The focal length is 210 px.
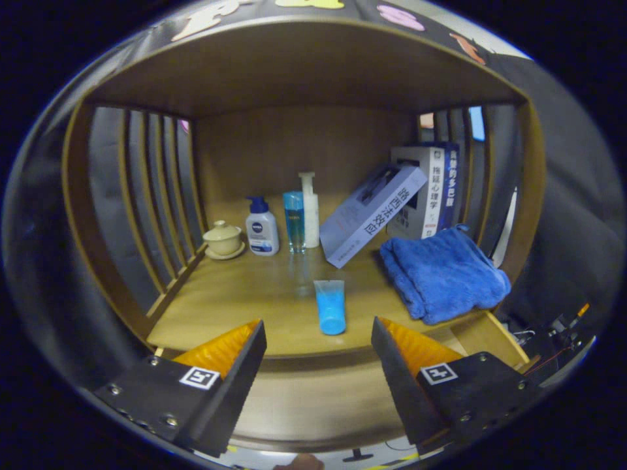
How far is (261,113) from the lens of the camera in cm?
40.5

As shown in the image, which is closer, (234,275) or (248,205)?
(234,275)

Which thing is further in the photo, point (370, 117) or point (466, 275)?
point (370, 117)

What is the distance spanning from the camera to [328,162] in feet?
1.55

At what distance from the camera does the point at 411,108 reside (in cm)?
37.1

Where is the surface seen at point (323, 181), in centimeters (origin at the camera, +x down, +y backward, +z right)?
(-14.4, -49.1, 2.3)

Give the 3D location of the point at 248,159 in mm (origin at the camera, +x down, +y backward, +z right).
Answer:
(-198, -447, -149)

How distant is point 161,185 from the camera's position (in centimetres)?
29.9

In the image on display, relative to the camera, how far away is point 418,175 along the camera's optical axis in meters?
0.33

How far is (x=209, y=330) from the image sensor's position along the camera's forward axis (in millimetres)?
236

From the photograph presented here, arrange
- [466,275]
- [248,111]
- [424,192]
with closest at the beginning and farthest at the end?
[466,275] → [424,192] → [248,111]

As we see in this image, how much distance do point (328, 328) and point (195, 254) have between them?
1.131 feet

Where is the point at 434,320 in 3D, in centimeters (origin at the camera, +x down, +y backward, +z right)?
(12.0, -21.5, 14.9)

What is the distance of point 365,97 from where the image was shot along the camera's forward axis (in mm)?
345

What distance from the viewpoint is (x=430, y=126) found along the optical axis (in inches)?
16.05

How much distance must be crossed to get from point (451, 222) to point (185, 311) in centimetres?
50.4

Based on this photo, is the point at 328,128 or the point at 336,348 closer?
the point at 336,348

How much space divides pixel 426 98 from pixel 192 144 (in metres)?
0.51

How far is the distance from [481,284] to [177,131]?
23.82 inches

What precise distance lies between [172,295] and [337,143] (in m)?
0.49

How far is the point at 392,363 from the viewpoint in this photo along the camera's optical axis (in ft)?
0.28

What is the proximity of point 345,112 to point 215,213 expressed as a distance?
416 mm

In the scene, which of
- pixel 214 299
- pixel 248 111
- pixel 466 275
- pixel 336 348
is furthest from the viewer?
pixel 248 111
